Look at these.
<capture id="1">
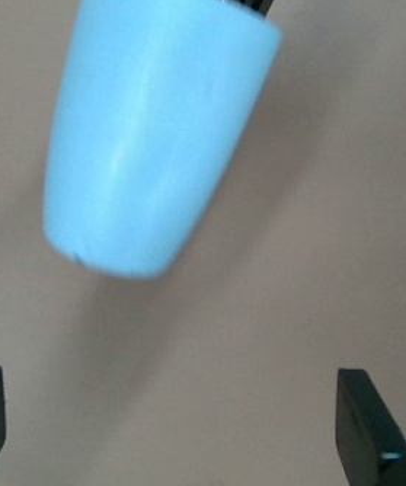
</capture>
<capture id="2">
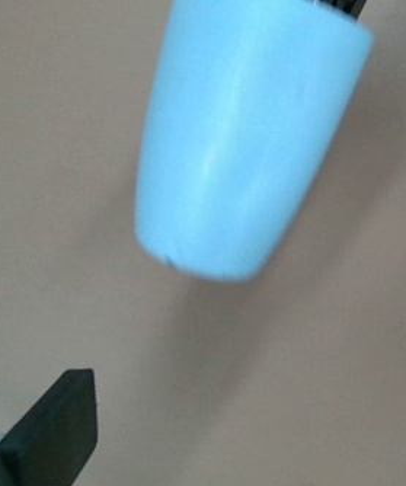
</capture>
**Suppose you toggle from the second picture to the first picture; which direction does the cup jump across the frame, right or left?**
left

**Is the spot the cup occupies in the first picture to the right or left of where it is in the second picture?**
left

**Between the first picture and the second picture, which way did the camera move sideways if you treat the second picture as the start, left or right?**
right

